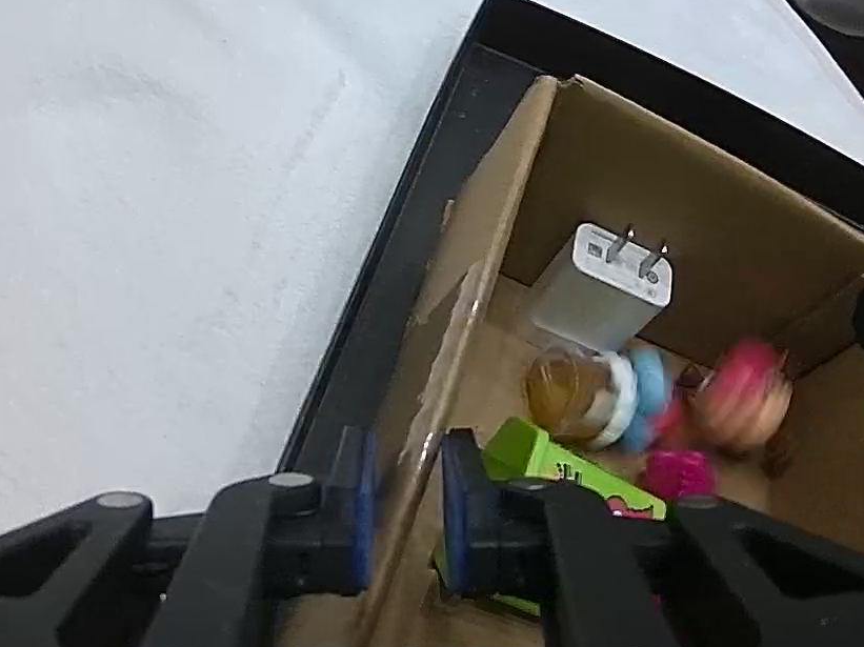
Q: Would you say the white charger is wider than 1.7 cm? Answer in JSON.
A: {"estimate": true}
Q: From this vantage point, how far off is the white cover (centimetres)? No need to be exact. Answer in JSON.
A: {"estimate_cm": 26}
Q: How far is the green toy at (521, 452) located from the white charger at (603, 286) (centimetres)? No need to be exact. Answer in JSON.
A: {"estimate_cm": 6}
